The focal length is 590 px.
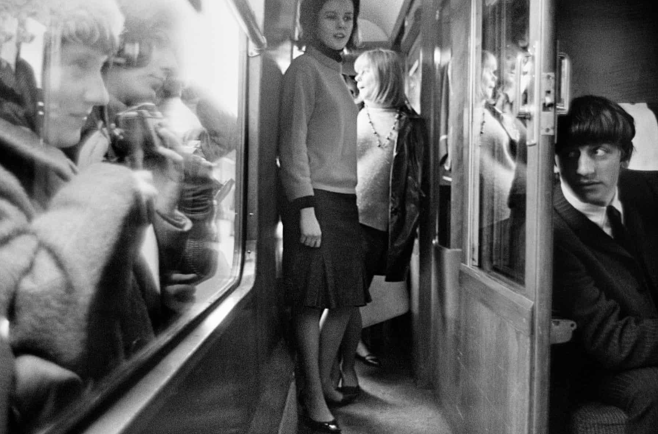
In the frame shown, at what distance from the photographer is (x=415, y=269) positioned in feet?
11.7

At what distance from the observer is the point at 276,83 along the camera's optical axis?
2.33 meters

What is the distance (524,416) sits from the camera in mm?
1417

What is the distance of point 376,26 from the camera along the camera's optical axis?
5.72 meters

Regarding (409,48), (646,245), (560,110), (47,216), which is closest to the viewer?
(47,216)

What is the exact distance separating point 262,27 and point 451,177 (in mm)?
1060

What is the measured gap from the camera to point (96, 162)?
0.69 meters

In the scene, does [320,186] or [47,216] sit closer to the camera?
[47,216]

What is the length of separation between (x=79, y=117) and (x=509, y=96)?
141cm

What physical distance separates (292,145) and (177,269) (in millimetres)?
1222

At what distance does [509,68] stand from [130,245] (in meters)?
1.36

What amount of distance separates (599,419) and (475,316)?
55 cm

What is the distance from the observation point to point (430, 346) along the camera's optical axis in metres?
3.08

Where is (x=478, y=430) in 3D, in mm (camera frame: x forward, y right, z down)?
(1858, 475, 677)

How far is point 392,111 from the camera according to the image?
3.21 m

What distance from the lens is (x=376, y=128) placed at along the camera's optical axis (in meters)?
3.23

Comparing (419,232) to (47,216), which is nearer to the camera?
(47,216)

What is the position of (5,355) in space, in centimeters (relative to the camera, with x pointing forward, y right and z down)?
(49, -27, 12)

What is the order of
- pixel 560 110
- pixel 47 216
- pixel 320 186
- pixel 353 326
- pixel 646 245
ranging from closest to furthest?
pixel 47 216 → pixel 560 110 → pixel 646 245 → pixel 320 186 → pixel 353 326

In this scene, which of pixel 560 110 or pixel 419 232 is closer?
pixel 560 110

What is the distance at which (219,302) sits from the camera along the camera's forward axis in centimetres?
147

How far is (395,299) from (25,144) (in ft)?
10.9

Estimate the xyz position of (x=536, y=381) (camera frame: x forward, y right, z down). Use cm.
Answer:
(138, 49, 39)
